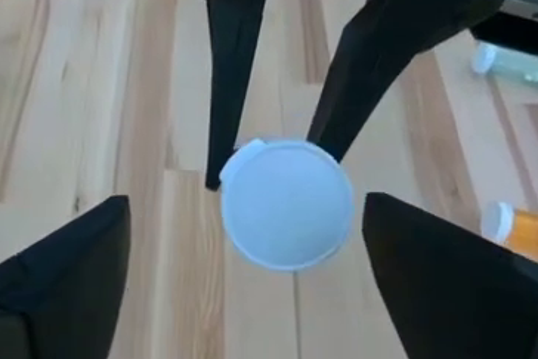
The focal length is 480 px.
- How does the arm need to move the fingertips, in the gripper frame, to reach the white cap at (287, 203), in m?
- right: 0.007 m, up: 0.010 m, back: 0.013 m
